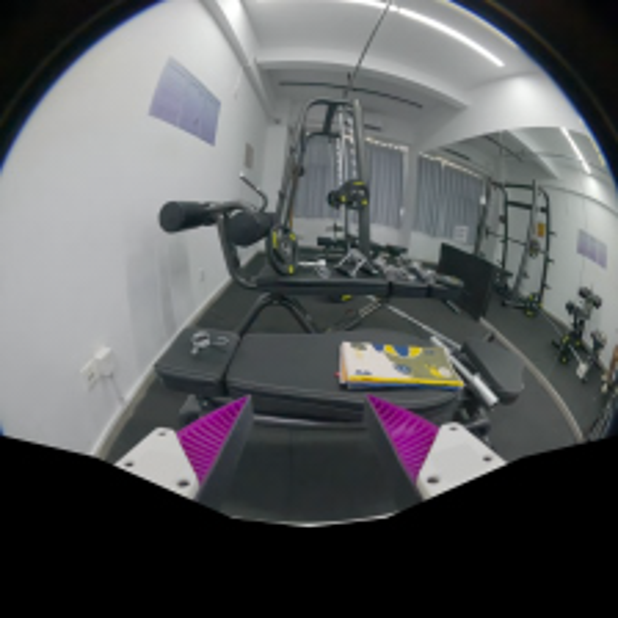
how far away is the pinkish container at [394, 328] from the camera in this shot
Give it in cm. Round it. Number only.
Can't see any pinkish container
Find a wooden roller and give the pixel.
Not in view
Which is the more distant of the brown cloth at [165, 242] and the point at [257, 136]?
Can't see any brown cloth
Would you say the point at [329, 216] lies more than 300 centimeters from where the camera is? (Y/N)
Y
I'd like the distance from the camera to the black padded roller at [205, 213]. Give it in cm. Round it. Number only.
107
